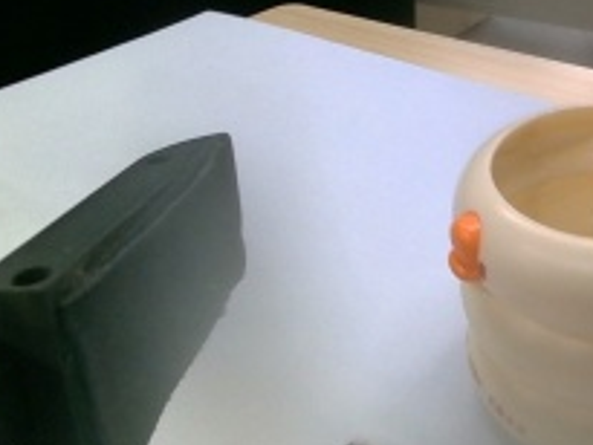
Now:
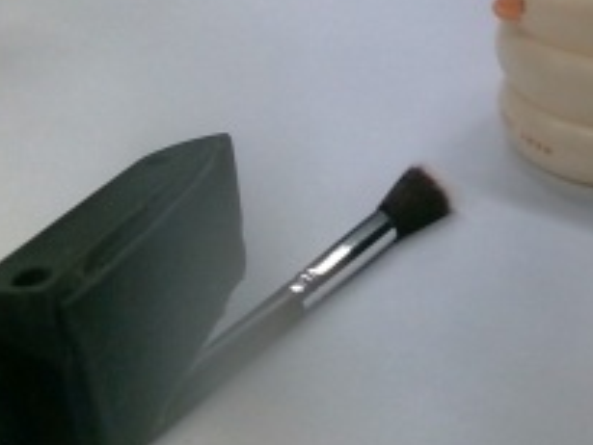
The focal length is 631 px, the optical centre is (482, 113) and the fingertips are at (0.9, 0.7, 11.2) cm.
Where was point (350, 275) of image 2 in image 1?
out of view
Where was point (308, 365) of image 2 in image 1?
out of view
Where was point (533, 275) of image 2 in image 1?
out of view
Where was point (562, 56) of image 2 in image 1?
[535, 326]
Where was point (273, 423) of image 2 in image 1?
out of view
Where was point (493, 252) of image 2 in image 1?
out of view
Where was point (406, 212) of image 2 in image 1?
out of view
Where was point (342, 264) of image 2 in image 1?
out of view
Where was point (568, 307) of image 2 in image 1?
out of view
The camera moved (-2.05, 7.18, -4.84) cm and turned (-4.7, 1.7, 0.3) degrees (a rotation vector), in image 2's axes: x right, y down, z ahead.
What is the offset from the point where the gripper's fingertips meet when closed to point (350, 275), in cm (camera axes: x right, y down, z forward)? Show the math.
Match in image 1: out of view, so can't triangulate
Estimated depth ≈ 23.9 cm
Right of the camera = (x - centre x) * depth / focal length = (350 - 482) * 23.9 / 631 = -5.0 cm
Down from the camera = (y - centre y) * depth / focal length = (275 - 113) * 23.9 / 631 = 6.1 cm
Offset = (right, down, depth) - fingertips = (-5.0, 6.1, 23.9) - (0.9, 0.7, 11.2) = (-5.9, 5.4, 12.7) cm
Between the fingers? no
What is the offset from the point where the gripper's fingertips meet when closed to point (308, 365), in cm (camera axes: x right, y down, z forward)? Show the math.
Match in image 1: out of view, so can't triangulate
Estimated depth ≈ 20.8 cm
Right of the camera = (x - centre x) * depth / focal length = (308 - 482) * 20.8 / 631 = -5.7 cm
Down from the camera = (y - centre y) * depth / focal length = (365 - 113) * 20.8 / 631 = 8.3 cm
Offset = (right, down, depth) - fingertips = (-5.7, 8.3, 20.8) - (0.9, 0.7, 11.2) = (-6.6, 7.6, 9.6) cm
Between the fingers? no
